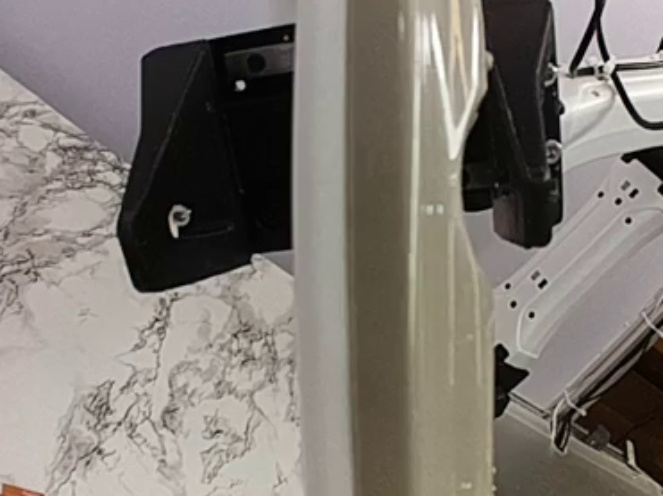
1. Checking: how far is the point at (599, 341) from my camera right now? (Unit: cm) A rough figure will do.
73cm
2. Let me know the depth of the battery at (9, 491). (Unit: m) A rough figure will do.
0.30m
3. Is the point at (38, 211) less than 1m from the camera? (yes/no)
yes
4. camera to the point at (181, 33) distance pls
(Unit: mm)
656mm
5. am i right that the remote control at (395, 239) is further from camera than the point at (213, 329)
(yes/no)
no
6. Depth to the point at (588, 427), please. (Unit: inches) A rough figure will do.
33in
